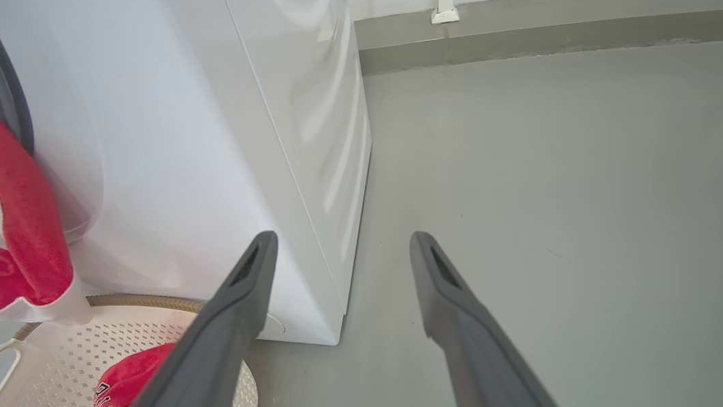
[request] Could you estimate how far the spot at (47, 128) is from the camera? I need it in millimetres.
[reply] Roughly 214 millimetres from the viewpoint.
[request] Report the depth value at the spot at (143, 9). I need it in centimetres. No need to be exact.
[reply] Somewhere near 13 centimetres.
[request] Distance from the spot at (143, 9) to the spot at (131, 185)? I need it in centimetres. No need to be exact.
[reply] Straight line: 13 centimetres.
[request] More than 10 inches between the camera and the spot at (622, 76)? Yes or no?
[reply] yes
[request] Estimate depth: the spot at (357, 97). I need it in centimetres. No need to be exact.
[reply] Roughly 54 centimetres.
